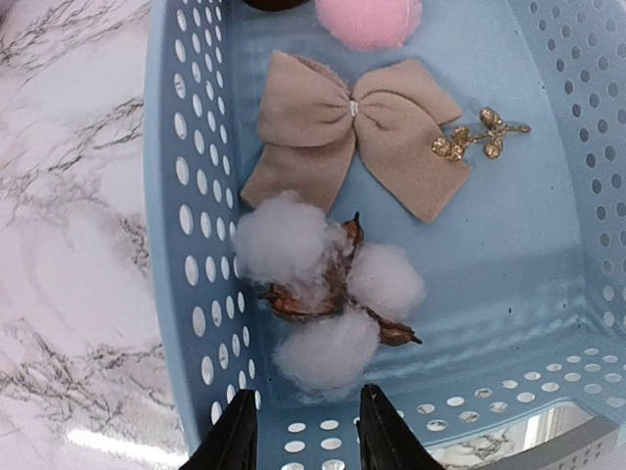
- how far do the fingers have to go forward to get to the pink pom-pom
Give it in centimeters.
- 11.6 centimetres
- How far to the side of the end effector does the pink pom-pom lie? Give it in centimeters.
- Right: 3.2 centimetres
- For the tool to point directly at the pink pom-pom, does it move up or down in the camera picture?
- Up
